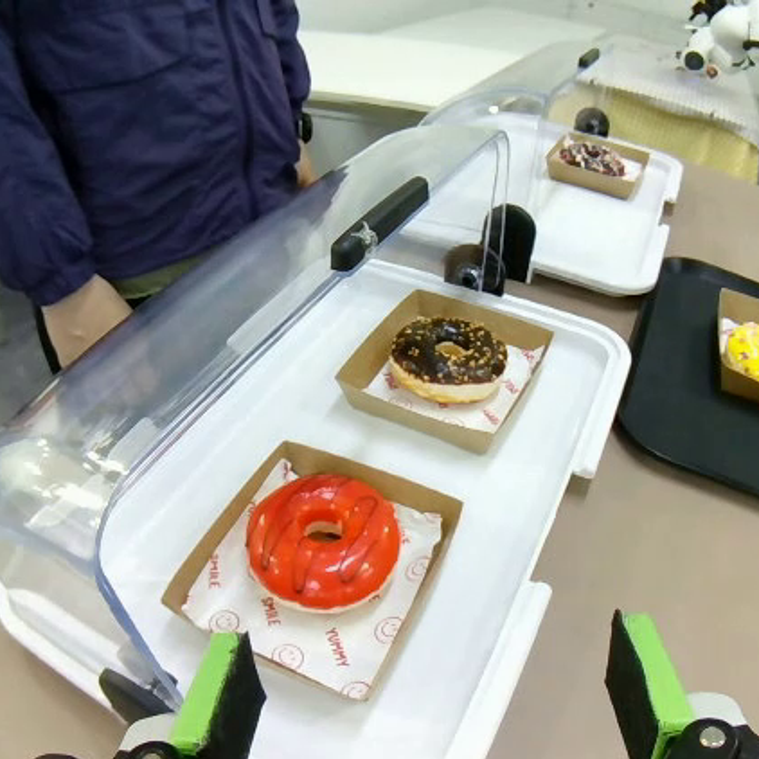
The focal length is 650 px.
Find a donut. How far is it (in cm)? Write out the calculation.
Position in the image: (324, 531)
Opposite edges: (247, 544), (400, 544)
Apparent size = 400 − 247 = 153 px
Actual size ≈ 9.1 cm
Depth = focal length × actual size ÷ apparent size = 650 × 9.1 ÷ 153 = 38.7 cm
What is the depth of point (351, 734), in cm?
32.8
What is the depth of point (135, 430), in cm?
23.6
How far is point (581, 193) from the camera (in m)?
0.81
